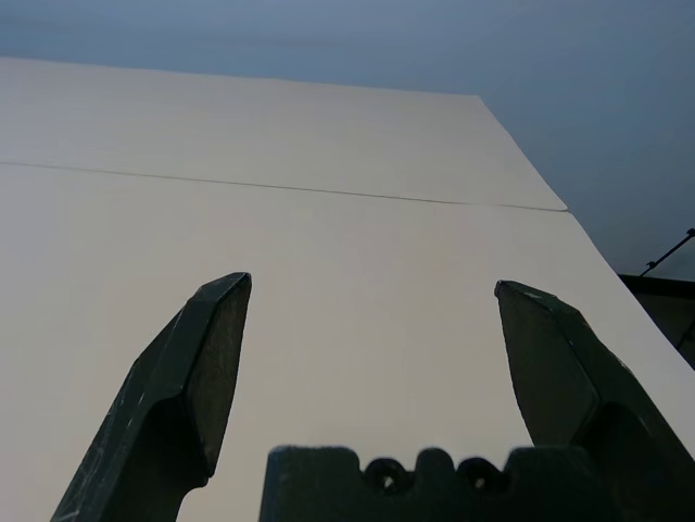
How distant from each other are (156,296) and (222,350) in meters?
0.23

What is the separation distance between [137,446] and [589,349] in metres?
0.09

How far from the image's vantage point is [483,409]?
224 millimetres

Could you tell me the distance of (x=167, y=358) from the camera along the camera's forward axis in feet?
0.28

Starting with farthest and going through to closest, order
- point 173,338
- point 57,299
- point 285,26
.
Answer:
point 285,26
point 57,299
point 173,338

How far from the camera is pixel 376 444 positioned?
20.7 centimetres

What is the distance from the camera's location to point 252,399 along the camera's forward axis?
0.23 metres

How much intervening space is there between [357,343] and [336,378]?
32 millimetres

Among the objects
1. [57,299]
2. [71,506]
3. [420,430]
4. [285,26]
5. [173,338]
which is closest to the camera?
[71,506]

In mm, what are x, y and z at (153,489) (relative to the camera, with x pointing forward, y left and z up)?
(73, 32, -40)

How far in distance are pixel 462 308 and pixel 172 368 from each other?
0.804 feet

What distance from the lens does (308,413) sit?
222 millimetres

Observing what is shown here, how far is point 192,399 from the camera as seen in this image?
3.18 inches

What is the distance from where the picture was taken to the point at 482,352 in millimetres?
260

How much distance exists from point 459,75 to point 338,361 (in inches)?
32.68

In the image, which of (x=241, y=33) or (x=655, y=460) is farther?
(x=241, y=33)

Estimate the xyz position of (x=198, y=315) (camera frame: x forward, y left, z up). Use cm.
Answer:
(9.4, 3.2, -1.2)

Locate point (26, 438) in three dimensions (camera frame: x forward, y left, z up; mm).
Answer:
(208, 155, -88)

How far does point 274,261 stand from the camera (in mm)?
348

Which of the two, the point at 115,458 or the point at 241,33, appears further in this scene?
the point at 241,33

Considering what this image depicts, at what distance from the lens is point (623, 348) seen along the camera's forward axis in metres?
0.27

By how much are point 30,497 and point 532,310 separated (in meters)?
0.22
